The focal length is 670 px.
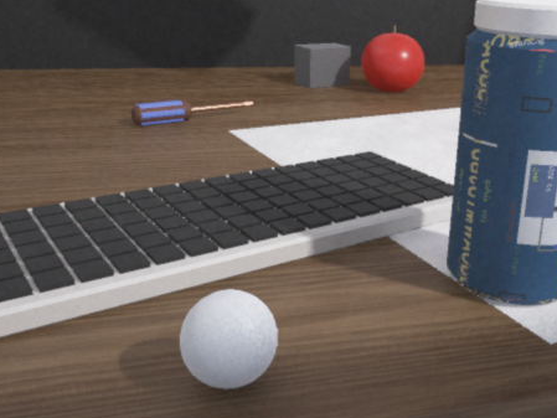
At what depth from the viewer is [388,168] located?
0.509 meters

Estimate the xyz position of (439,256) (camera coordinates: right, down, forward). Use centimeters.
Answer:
(9.9, 2.9, 40.0)

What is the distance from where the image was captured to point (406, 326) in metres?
0.326

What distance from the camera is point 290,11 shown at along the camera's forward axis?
1.031 metres

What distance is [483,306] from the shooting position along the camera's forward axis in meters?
0.343

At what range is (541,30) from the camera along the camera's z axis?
29.1cm

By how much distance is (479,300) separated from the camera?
0.349m

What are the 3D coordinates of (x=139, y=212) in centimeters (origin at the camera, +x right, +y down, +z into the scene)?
(-8.4, 0.2, 42.3)

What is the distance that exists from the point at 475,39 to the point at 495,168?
0.212 ft

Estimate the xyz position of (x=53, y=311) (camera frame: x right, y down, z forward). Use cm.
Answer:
(-10.5, 4.8, 33.0)

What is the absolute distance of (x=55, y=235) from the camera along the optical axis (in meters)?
0.391

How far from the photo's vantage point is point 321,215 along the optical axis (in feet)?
1.371

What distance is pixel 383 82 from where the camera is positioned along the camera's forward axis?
2.781 feet
